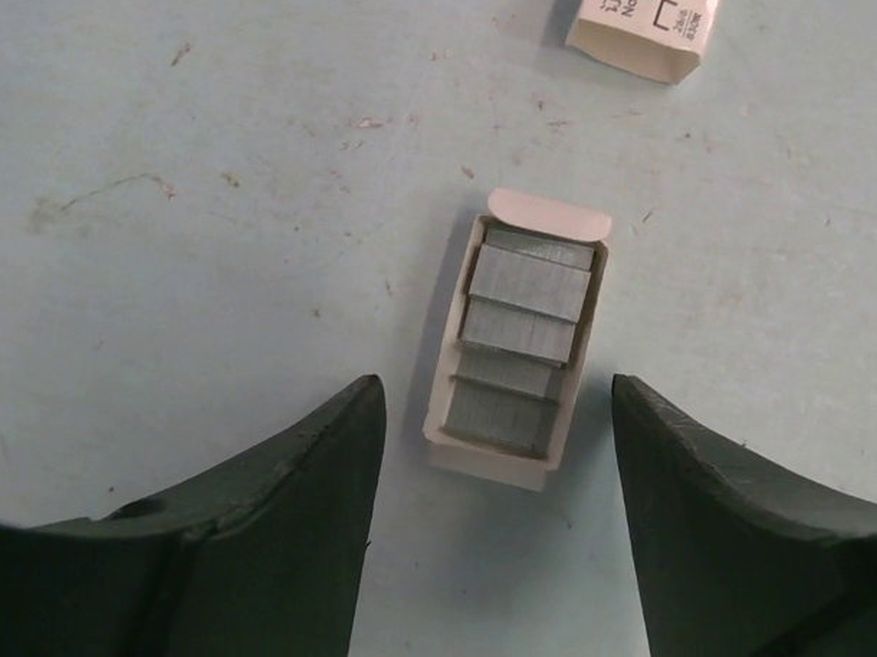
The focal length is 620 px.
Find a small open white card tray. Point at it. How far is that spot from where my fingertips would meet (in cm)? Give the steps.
Where the fingertips would meet: pixel (497, 387), depth ≈ 14.9 cm
Small open white card tray: pixel (442, 416), depth ≈ 15.5 cm
Forward = object depth − fingertip depth = 15.5 − 14.9 = 0.6 cm
Right of the fingertips ≈ -1.4 cm
Down from the fingertips ≈ 0.8 cm
Straight-line distance = √(forward² + right² + down²) = √(0.6² + (-1.4)² + 0.8²) = 1.7 cm
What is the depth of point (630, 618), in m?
0.152
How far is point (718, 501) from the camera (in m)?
0.076
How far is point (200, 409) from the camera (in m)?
0.160
